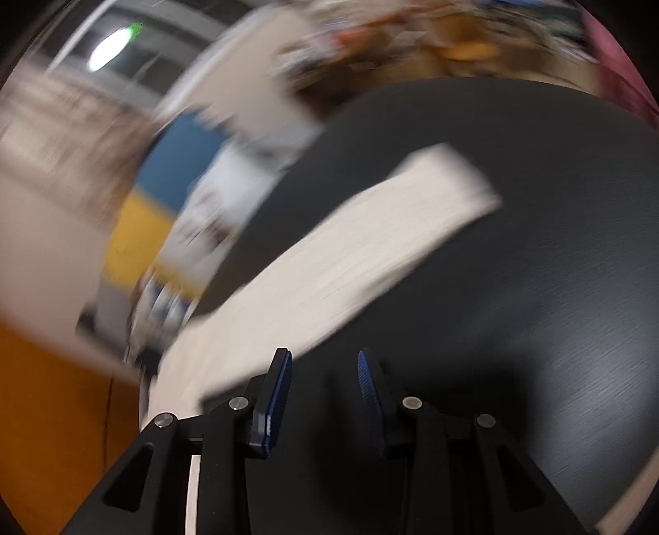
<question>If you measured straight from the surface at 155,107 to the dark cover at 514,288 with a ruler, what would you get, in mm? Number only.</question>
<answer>1456</answer>
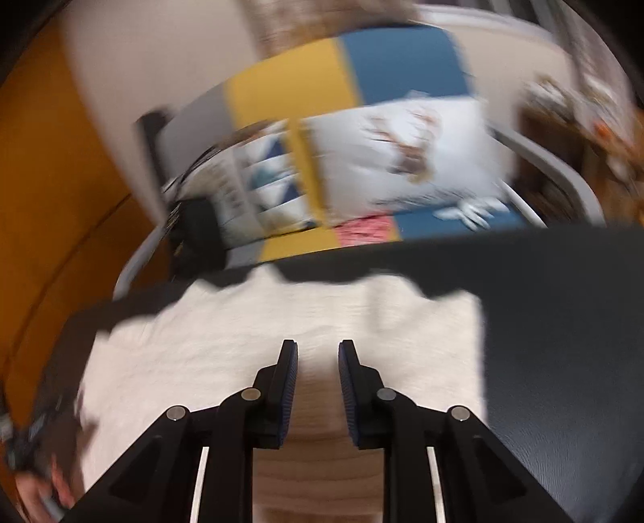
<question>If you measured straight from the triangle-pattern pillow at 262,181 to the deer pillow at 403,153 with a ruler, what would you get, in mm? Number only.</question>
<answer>378</answer>
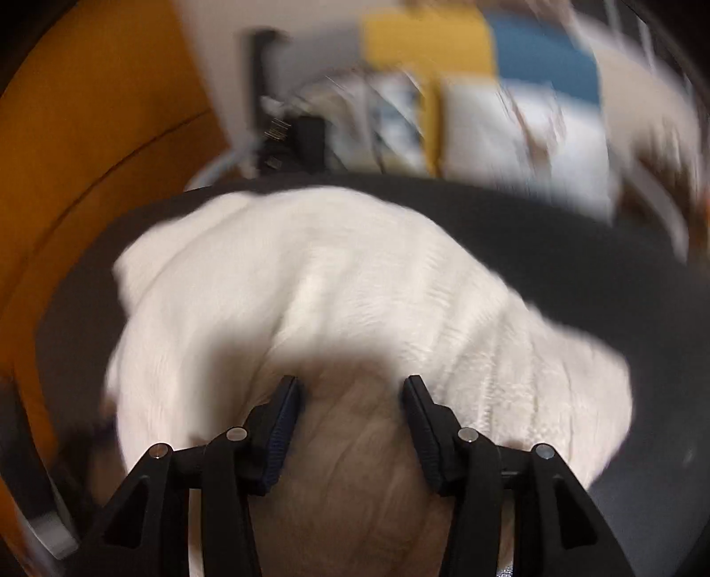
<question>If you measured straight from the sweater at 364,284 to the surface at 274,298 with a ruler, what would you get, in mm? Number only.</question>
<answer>48</answer>
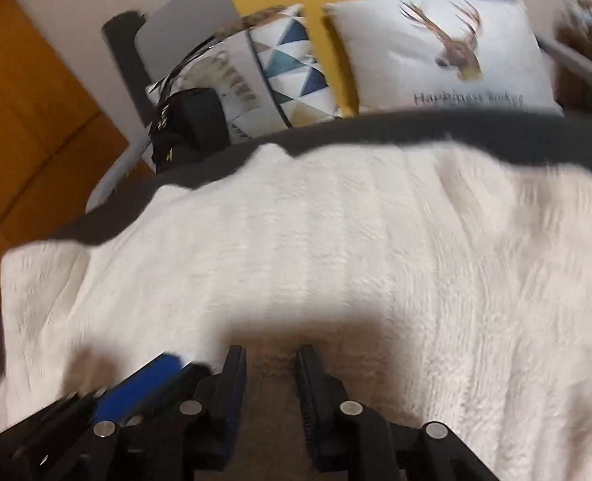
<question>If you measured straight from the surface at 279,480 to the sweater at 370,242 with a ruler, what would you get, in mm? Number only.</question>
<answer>119</answer>
